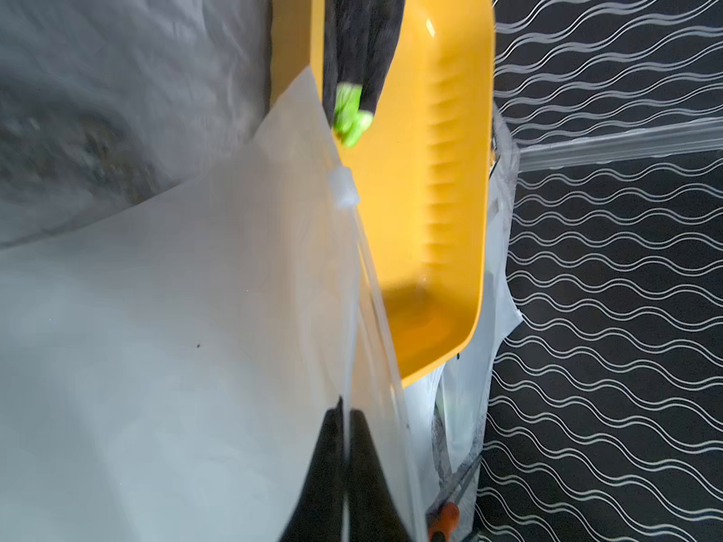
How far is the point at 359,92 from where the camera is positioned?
0.23 meters

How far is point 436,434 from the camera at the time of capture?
1.493 ft

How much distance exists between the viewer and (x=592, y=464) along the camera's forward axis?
539mm

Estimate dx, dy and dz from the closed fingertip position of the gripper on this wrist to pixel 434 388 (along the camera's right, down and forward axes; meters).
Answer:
(0.103, 0.104, 0.332)

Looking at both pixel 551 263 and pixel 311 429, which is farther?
pixel 551 263

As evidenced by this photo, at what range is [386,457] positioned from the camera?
158mm

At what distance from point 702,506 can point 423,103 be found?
0.64 m

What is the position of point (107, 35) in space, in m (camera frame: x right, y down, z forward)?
(-0.125, -0.108, 0.137)

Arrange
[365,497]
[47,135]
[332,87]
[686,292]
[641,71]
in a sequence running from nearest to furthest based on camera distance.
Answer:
[365,497], [47,135], [332,87], [641,71], [686,292]

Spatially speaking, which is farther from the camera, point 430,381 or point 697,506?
point 697,506

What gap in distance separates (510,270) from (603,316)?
0.18 metres

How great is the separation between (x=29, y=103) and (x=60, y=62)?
23 mm

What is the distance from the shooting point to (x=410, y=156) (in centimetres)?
34.0

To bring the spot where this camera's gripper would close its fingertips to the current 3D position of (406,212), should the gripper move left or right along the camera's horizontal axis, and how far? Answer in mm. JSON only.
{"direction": "right", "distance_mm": 55}

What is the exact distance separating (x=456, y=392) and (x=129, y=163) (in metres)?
0.39

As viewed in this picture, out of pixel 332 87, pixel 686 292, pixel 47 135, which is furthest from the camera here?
pixel 686 292

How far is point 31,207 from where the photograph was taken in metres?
0.12

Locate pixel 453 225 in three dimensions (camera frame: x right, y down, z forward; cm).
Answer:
(10.4, -5.0, 35.1)

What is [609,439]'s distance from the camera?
532 millimetres

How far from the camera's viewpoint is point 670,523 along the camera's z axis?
474mm

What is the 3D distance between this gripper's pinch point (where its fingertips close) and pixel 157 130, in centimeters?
17.0

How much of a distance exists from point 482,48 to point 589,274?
1.544 feet

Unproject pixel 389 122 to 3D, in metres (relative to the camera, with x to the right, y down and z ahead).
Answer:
(0.028, -0.143, 0.305)

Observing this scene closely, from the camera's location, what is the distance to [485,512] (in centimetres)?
62.6

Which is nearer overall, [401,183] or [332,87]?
[332,87]

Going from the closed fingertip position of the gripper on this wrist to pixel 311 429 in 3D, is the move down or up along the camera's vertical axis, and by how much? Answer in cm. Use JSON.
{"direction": "down", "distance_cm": 5.3}

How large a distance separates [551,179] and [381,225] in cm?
56.0
